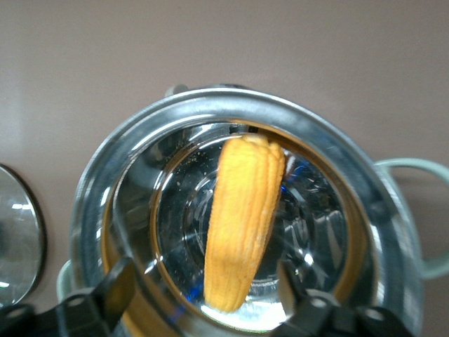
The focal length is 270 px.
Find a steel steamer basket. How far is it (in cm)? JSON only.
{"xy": [344, 227], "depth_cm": 25.0}
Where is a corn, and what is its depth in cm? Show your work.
Location: (251, 163)
Opposite edges: (210, 218), (270, 228)
Apparent size = √((270 - 210)² + (228 - 218)²) = 61 px
Real size ≈ 4.7 cm
Depth = focal length · real size / apparent size = 270 · 4.7 / 61 = 20.8 cm
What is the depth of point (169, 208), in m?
0.26
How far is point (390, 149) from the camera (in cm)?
26.4
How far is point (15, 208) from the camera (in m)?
0.40
